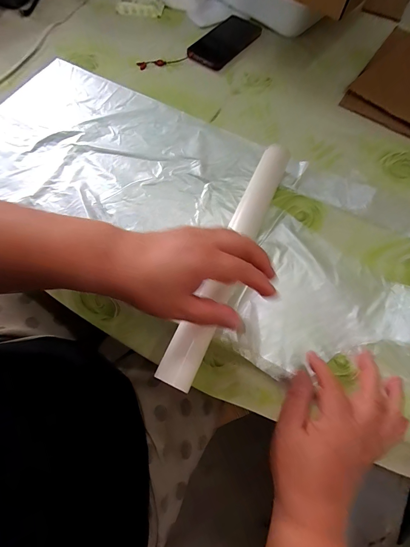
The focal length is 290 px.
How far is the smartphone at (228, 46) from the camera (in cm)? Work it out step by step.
Opposite edges: (198, 63), (249, 21)
Physical size parallel to the image plane ≈ 13.1 cm
Apparent size = sqrt((249 - 198)^2 + (63 - 21)^2) = 66 px
Depth = focal length * physical size / apparent size = 290 * 13.1 / 66 = 57.6 cm
